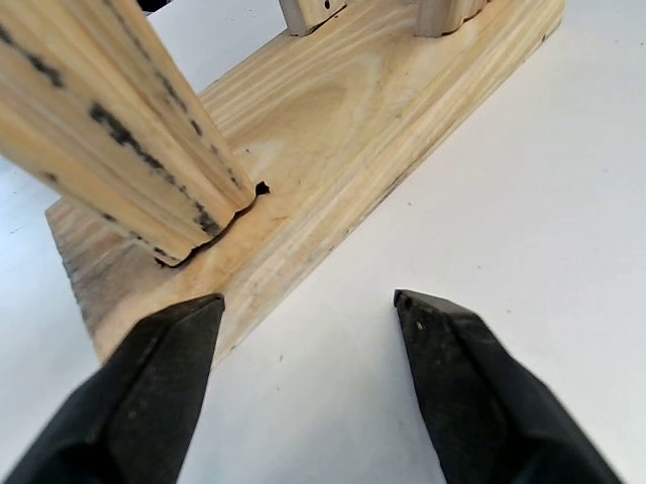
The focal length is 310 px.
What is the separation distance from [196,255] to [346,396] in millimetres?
77

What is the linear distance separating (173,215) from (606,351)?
137mm

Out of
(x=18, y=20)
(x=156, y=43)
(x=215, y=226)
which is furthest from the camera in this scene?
(x=215, y=226)

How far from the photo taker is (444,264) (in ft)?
0.351

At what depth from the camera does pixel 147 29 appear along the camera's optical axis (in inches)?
3.29

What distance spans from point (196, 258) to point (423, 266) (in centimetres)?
8.6

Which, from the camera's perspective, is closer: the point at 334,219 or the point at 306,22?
the point at 334,219

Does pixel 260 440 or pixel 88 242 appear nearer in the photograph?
pixel 260 440

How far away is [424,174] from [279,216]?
0.069 m

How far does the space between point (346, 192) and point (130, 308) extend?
3.71 inches

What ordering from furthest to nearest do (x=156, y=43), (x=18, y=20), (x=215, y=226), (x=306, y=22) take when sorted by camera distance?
(x=306, y=22)
(x=215, y=226)
(x=156, y=43)
(x=18, y=20)

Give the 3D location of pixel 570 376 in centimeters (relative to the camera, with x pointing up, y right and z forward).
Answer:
(-2.8, 6.7, 8.1)

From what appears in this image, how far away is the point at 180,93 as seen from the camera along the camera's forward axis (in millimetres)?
94

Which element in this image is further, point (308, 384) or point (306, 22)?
point (306, 22)

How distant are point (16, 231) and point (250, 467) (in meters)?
0.278

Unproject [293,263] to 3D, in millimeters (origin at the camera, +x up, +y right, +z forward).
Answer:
(3, -9, 120)

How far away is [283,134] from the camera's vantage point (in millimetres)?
143

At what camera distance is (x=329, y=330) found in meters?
0.107

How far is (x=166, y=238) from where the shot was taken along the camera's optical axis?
0.111 metres

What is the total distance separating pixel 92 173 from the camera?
8.8 cm

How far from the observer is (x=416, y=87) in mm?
135

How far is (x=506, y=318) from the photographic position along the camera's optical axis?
93 millimetres

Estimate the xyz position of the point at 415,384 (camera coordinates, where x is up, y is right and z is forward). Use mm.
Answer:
(-32, 27, 85)
